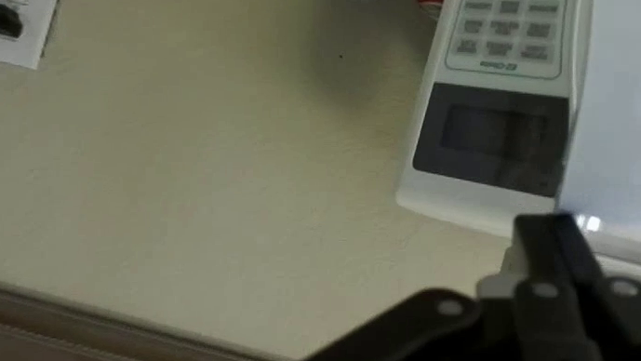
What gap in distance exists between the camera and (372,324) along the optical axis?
112 mm

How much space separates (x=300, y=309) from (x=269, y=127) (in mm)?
175

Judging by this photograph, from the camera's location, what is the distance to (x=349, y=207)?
0.651 meters

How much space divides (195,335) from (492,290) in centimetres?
56.0

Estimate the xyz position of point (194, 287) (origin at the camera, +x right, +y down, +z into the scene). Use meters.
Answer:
(-0.114, 0.099, 0.661)

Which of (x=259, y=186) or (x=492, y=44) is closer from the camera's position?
(x=492, y=44)

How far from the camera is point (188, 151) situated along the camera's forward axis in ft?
2.205

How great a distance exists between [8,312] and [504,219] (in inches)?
20.57

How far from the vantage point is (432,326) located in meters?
0.109

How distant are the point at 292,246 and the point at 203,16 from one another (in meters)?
0.238

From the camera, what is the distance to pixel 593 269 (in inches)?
4.99

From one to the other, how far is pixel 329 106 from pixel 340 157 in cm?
5.1

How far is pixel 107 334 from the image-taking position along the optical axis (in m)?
0.648

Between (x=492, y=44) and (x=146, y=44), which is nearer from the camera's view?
(x=492, y=44)

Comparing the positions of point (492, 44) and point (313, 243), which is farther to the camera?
point (313, 243)

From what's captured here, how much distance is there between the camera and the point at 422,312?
0.370 ft

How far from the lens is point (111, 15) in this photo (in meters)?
0.694

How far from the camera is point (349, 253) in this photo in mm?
651

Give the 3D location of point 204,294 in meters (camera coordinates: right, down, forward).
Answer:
(-0.105, 0.106, 0.660)

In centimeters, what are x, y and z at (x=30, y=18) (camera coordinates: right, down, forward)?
(-27.4, -15.6, 70.3)

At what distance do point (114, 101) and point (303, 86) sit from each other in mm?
179
